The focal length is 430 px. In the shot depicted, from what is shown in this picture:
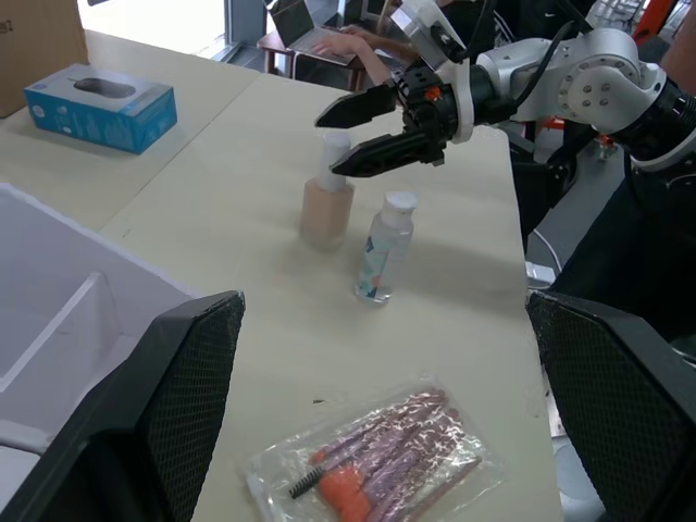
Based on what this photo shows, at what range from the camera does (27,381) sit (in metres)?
0.204

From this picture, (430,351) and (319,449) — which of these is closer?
(319,449)

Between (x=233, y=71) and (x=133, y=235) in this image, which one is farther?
(x=233, y=71)

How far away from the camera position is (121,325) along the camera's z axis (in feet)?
0.875

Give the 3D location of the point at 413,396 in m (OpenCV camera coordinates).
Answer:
(0.048, 0.097, 0.298)

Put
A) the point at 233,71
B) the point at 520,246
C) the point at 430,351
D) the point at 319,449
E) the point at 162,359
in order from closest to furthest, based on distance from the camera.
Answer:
the point at 162,359
the point at 319,449
the point at 430,351
the point at 520,246
the point at 233,71

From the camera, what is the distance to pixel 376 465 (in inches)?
10.22

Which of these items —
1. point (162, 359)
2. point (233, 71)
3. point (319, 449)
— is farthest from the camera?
point (233, 71)

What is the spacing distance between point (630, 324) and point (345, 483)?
21.8 centimetres

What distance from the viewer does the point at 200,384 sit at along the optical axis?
7.4 centimetres

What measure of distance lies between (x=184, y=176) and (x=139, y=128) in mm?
67

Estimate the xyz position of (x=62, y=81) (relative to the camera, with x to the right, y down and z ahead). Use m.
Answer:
(-0.299, -0.186, 0.451)

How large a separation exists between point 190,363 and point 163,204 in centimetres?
38.2

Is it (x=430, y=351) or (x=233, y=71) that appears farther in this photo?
(x=233, y=71)

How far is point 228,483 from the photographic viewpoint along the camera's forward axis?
0.801 ft

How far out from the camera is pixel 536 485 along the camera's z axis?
0.263 metres

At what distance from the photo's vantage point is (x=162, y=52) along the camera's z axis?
666 mm

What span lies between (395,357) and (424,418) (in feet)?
0.168

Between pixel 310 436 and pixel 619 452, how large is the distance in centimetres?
22.6

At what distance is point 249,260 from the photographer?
1.238 ft

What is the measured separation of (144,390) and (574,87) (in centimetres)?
35.1

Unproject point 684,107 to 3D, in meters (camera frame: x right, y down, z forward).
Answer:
(0.252, -0.111, 0.313)

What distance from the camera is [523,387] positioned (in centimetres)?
31.5
